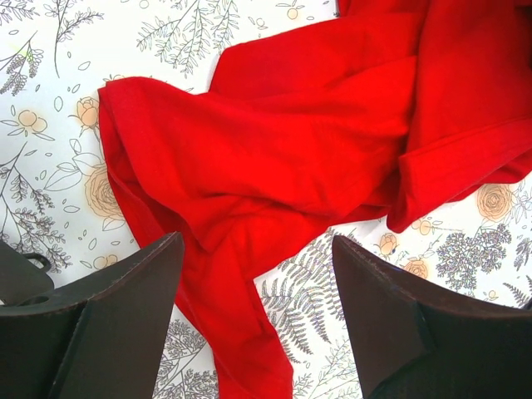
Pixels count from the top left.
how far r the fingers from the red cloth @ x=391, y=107 14.8 cm.
